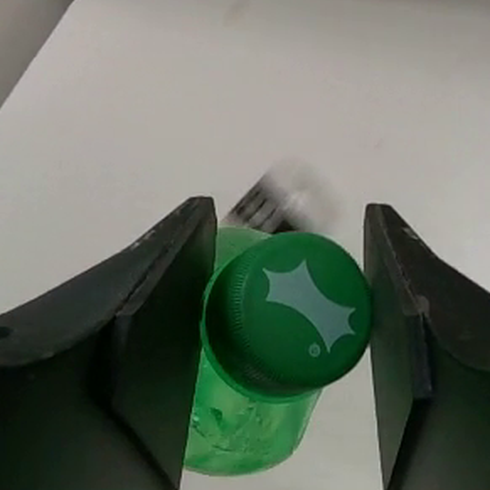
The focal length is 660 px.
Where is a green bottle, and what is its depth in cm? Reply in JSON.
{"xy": [288, 310], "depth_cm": 11.7}
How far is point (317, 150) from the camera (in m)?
0.63
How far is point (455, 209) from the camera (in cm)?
55.0
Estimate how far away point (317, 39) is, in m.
0.70
